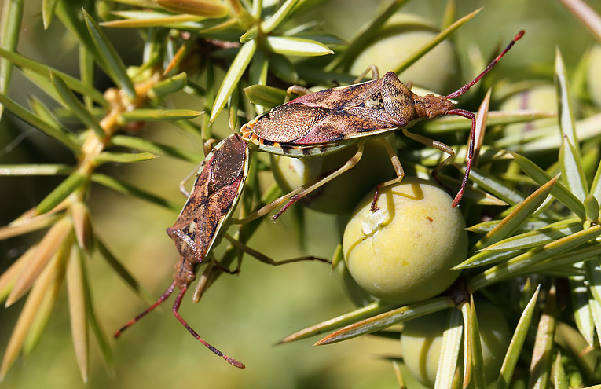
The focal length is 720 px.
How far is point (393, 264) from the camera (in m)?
0.035
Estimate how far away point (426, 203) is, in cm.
3.6
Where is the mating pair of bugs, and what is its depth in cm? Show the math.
Pixel: (300, 141)
Endpoints: (115, 335), (520, 34)
Span in pixels = sqrt((520 - 115)^2 + (335 - 34)^2) = 505 px
Real span ≈ 2.9 cm
Depth = focal length * real span / span in pixels = 720 * 2.9 / 505 = 4.1 cm
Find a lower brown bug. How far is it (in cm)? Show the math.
Pixel: (209, 225)
Endpoints: (181, 322), (236, 133)
Span in pixels = sqrt((236 - 181)^2 + (322 - 133)^2) = 197 px
Real span ≈ 1.2 cm
Depth = focal length * real span / span in pixels = 720 * 1.2 / 197 = 4.4 cm
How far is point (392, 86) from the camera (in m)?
0.040
